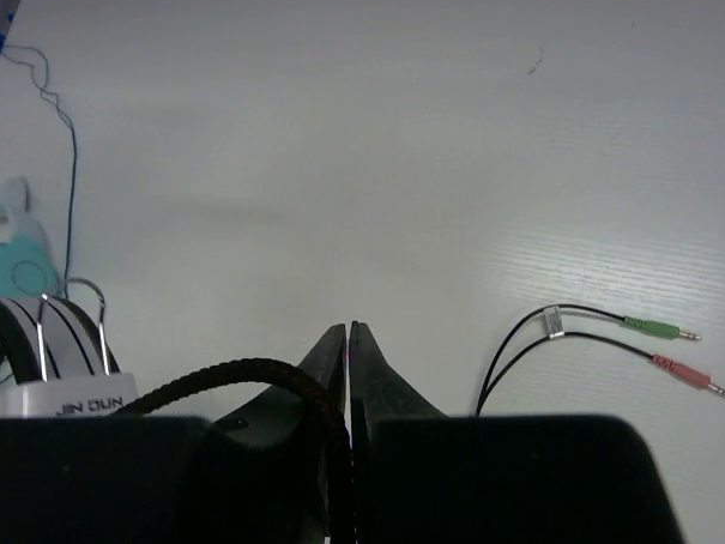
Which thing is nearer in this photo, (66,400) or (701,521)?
(66,400)

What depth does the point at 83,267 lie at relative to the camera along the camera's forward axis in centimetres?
47.6

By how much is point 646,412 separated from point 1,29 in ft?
2.674

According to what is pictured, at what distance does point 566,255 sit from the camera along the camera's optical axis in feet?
1.143

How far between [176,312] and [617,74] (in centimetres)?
42.3

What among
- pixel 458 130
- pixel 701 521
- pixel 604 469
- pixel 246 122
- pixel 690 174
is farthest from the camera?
pixel 246 122

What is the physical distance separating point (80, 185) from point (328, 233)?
294 mm

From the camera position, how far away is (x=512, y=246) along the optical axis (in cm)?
36.1

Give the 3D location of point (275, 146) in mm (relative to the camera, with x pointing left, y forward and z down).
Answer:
(82, 443, -117)

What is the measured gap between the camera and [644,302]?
326 millimetres

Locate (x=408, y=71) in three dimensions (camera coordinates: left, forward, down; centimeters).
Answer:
(-4.1, 42.2, -17.9)

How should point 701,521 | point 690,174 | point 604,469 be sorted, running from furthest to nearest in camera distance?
1. point 690,174
2. point 701,521
3. point 604,469

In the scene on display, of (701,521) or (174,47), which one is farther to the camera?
(174,47)

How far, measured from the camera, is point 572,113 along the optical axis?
0.371 meters

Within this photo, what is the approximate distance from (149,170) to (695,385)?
50.2 centimetres

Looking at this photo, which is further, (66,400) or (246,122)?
(246,122)

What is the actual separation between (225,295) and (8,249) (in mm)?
210

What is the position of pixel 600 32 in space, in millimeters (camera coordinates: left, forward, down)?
(-194, 379, -194)

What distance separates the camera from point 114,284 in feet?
1.511

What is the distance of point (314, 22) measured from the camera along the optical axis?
46.4cm

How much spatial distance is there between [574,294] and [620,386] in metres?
0.069

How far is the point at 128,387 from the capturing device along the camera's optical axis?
0.182 meters

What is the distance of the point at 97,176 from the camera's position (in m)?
0.498
